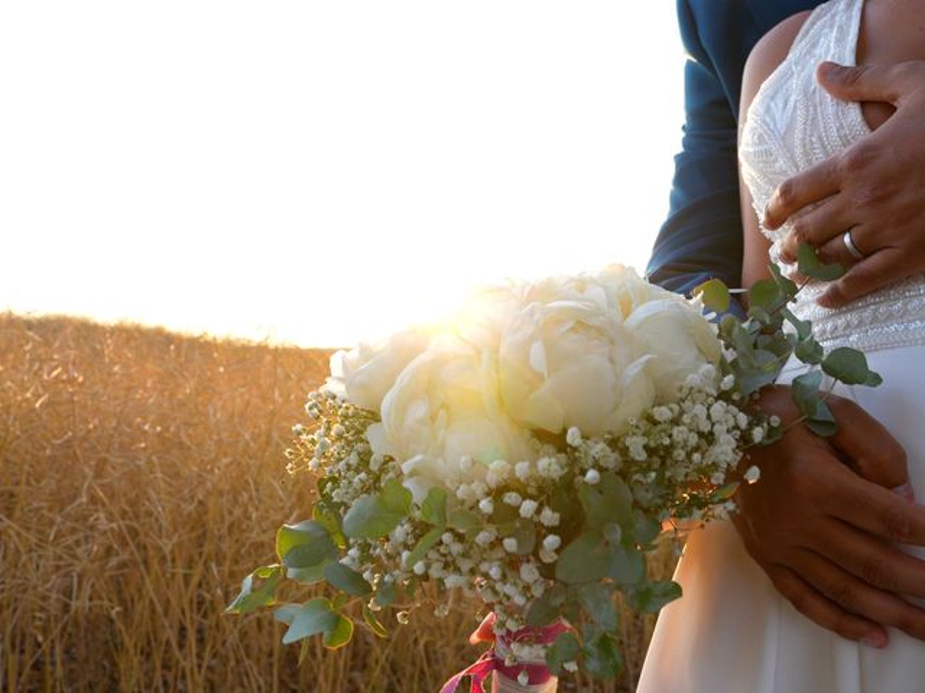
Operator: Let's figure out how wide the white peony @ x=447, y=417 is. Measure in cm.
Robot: About 9.0 centimetres.
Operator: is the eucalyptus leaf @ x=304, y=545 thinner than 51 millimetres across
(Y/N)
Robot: Y.
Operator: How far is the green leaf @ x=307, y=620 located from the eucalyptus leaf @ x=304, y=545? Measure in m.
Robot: About 0.051 metres.
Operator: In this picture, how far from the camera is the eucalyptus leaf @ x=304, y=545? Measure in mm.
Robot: About 929 millimetres.
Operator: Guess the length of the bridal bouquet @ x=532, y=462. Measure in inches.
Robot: About 13.9 inches.
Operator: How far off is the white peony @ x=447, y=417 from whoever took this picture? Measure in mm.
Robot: About 882 millimetres.
